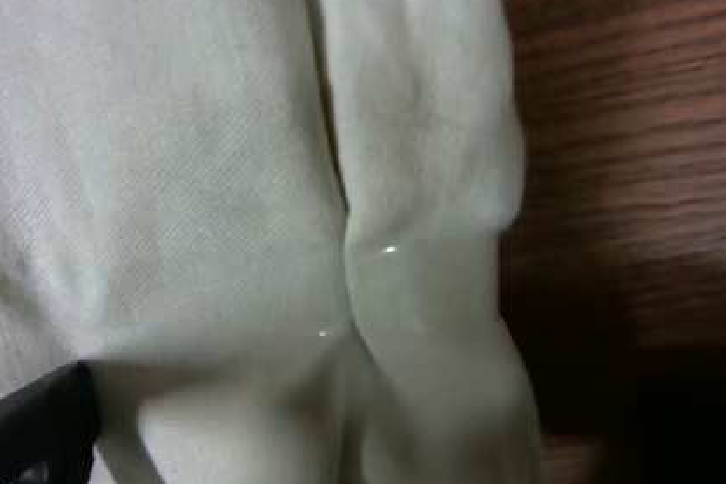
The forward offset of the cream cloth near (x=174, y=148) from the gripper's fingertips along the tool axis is 1 inch.
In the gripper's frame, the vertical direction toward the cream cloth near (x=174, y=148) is up.
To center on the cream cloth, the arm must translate left.
